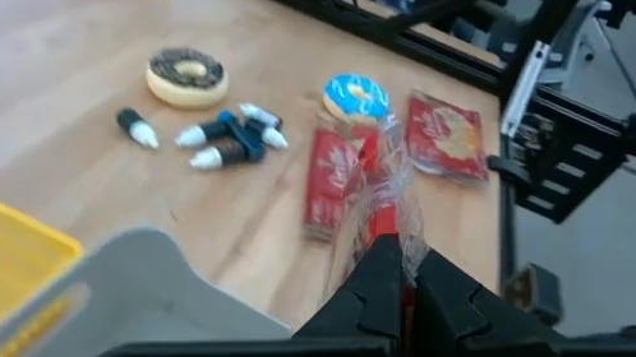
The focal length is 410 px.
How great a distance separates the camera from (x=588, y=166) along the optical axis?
65.9cm

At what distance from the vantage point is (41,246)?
0.25 m

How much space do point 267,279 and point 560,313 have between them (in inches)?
8.86

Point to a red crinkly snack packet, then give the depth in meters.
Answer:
(383,203), 0.114 meters

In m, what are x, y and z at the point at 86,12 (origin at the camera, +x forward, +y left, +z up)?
(0.525, 0.280, 0.203)

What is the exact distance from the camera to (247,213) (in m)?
0.36

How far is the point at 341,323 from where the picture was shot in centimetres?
6.2

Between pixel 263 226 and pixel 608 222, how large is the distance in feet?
7.28

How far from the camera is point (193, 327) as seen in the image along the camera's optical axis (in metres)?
0.28

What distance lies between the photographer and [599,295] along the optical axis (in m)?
1.60

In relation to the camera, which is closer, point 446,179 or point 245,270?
point 245,270

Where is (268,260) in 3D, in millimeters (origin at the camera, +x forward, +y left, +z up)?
(337, 39, -66)

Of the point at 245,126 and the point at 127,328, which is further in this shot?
the point at 245,126

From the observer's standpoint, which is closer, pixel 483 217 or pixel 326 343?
pixel 326 343

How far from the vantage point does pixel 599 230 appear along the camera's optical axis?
6.254 ft

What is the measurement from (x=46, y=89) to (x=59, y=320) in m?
0.28

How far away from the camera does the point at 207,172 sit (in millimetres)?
388

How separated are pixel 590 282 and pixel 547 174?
1.28 m
